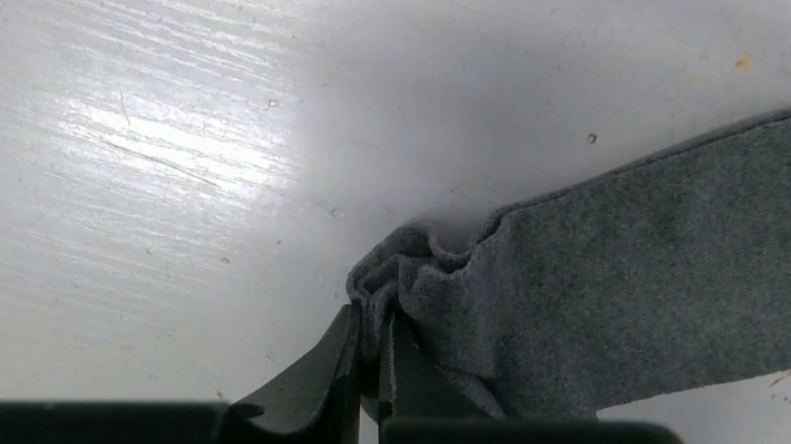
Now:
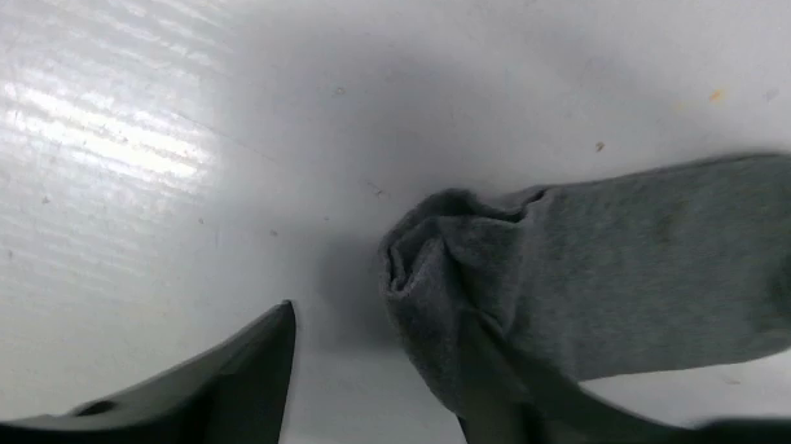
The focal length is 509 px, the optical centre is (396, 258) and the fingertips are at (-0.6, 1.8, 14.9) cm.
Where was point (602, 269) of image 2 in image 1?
[600, 285]
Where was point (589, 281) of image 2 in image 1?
[588, 301]
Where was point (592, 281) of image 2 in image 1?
[591, 300]
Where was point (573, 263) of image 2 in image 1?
[561, 286]
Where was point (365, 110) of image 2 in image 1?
[303, 121]
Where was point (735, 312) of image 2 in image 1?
out of view
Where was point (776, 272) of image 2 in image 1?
out of view
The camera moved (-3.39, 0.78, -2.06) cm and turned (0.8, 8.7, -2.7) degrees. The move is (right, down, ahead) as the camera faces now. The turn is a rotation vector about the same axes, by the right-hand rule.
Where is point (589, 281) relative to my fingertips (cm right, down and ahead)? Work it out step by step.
Same point in image 1: (588, 301)
Lens distortion: small
Without the rotation = (588, 301) rotated by (-0.8, -8.7, 2.7) degrees = (502, 313)
Disparity in x = 502 - 589 = -87 px
Pixels from centre = 502 - 396 = 106 px
Depth = (focal length * move right - pixels from centre * move ahead) / disparity = (509 * (-3.39) - 106 * (-2.06)) / (-87) = (-1725.51 - (-218.36)) / (-87) = -1507.15 / (-87) = 17.3 cm
Right of the camera = (x - centre x) * depth / focal length = (589 - 396) * 17.3 / 509 = 6.6 cm
Down from the camera = (y - centre y) * depth / focal length = (281 - 258) * 17.3 / 509 = 0.8 cm
From the fingertips = (right, down, depth) - fingertips = (6.6, 0.8, 17.3) - (-0.6, 1.8, 14.9) = (7.2, -1.0, 2.4) cm
Would closing now pinch that exact spot? no
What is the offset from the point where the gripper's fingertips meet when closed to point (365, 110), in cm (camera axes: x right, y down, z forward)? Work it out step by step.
Same point in image 1: (303, 121)
Lens distortion: small
Without the rotation = (303, 121) rotated by (-0.8, -8.7, 2.7) degrees = (228, 117)
Disparity in x = 228 - 365 = -137 px
Pixels from centre = 228 - 396 = -168 px
Depth = (focal length * move right - pixels from centre * move ahead) / disparity = (509 * (-3.39) - (-168) * (-2.06)) / (-137) = (-1725.51 - 346.08) / (-137) = -2071.59 / (-137) = 15.1 cm
Right of the camera = (x - centre x) * depth / focal length = (365 - 396) * 15.1 / 509 = -0.9 cm
Down from the camera = (y - centre y) * depth / focal length = (110 - 258) * 15.1 / 509 = -4.4 cm
From the fingertips = (right, down, depth) - fingertips = (-0.9, -4.4, 15.1) - (-0.6, 1.8, 14.9) = (-0.3, -6.2, 0.2) cm
Would closing now pinch that exact spot? no
